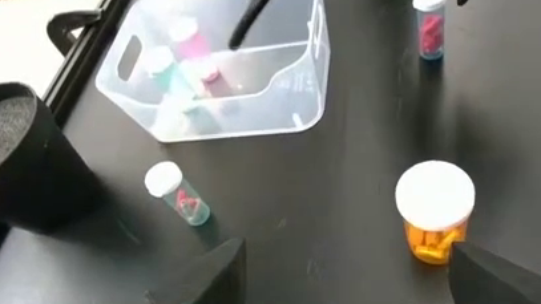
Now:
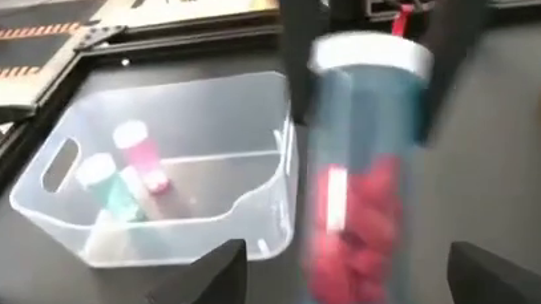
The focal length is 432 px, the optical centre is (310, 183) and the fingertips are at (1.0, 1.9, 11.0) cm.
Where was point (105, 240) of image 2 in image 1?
[170, 119]
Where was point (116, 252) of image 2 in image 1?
[179, 129]
